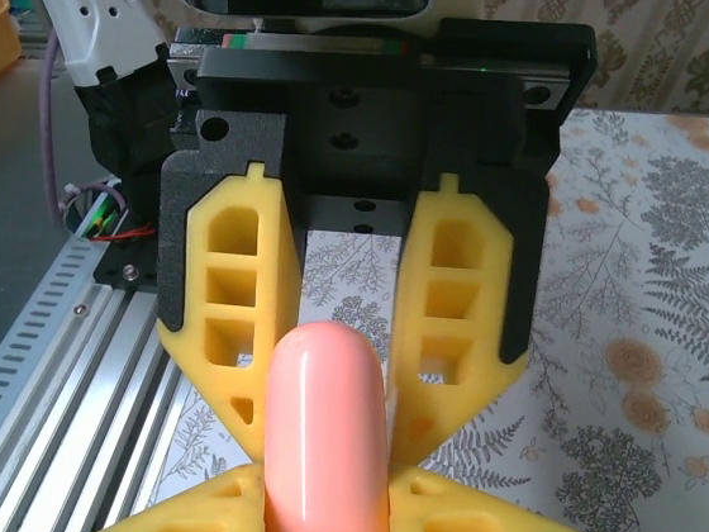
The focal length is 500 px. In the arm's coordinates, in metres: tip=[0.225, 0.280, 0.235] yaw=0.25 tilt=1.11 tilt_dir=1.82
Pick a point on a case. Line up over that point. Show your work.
Case: at (326, 455)
Spot straight below the gripper: (325, 490)
Gap right in the picture ≈ 0.000 m
Gap up in the picture ≈ -0.001 m
Picture right, in the arm's axes = (cos(yaw), sin(yaw)) = (cos(0.25), sin(0.25)) = (0.969, 0.247)
Picture up, in the arm's axes = (-sin(yaw), cos(yaw)) = (-0.247, 0.969)
Move = gap right × picture right + gap up × picture up = 0.000 × (0.969, 0.247) + (-0.001) × (-0.247, 0.969) = (0.000, -0.001) m
New position = tip + move = (0.225, 0.280) + (0.000, -0.001) = (0.225, 0.279) m
Distance to move = √(0.000² + (-0.001)²) = 0.001 m
Lined up to begin with (within 0.02 m)? 0.001 < 0.02, so yes
